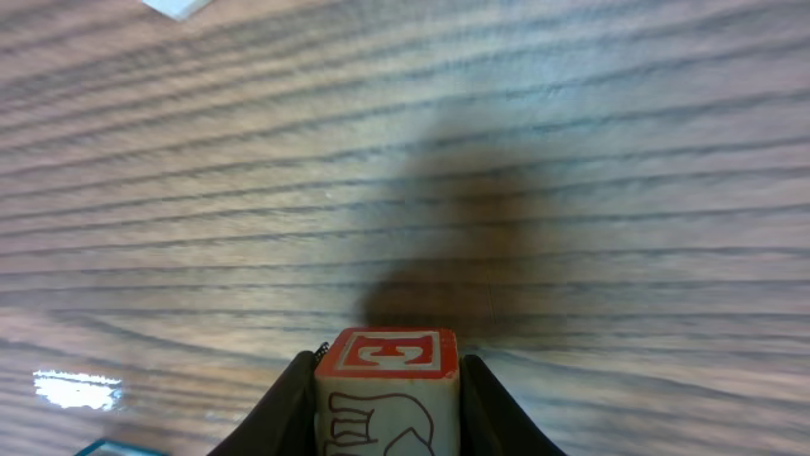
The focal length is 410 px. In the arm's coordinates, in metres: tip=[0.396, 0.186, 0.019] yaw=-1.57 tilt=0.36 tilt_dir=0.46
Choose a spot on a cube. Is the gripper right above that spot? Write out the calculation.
Cube: at (386, 373)
Spot straight below the gripper: (400, 377)
Error right in the picture ≈ 0.000 m
Error up in the picture ≈ 0.007 m
Picture right, in the arm's axes = (cos(yaw), sin(yaw)) = (cos(-1.57), sin(-1.57)) = (0.001, -1.000)
Picture up, in the arm's axes = (-sin(yaw), cos(yaw)) = (1.000, 0.001)
Move = error right · picture right + error up · picture up = 0.000 · (0.001, -1.000) + 0.007 · (1.000, 0.001) = (0.007, 0.000) m
New position = tip + move = (0.396, 0.186) + (0.007, 0.000) = (0.403, 0.186) m
Distance to move = √(0.007² + 0.000²) = 0.007 m
Lined up (within 0.02 m)? 0.007 < 0.02, so yes
